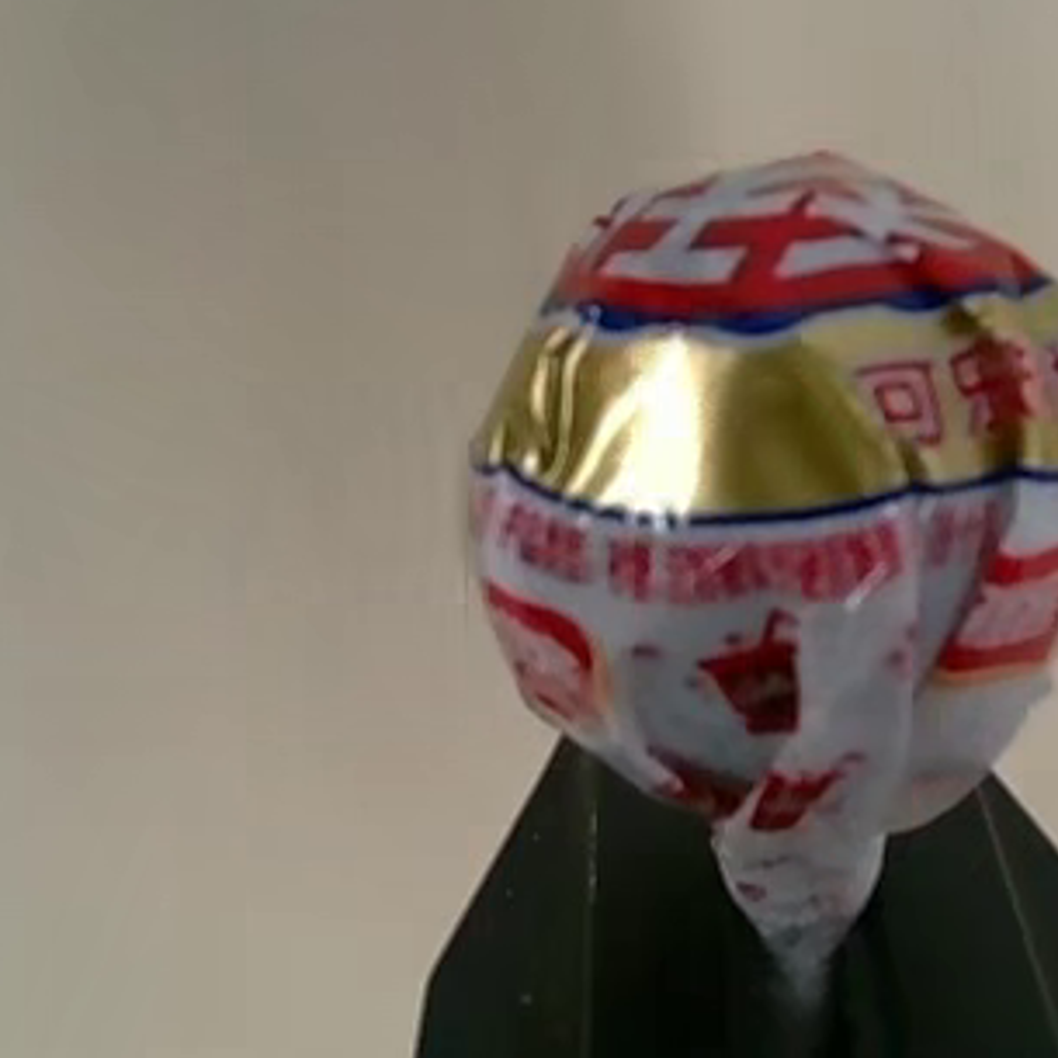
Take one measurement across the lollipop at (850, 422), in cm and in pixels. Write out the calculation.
True size: about 2.9 cm
Opposite edges: (585, 748), (997, 243)
Apparent size = sqrt((997 - 585)^2 + (748 - 243)^2) = 652 px
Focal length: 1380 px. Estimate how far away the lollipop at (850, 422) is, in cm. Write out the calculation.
Distance from the camera = focal length * true size / apparent size = 1380 * 2.9 / 652 = 6.1 cm
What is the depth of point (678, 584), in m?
0.057
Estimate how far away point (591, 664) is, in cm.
6.0
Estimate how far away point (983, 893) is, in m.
0.068
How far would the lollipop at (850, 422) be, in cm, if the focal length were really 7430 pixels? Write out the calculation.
Distance from the camera = focal length * true size / apparent size = 7430 * 2.9 / 652 = 33.0 cm
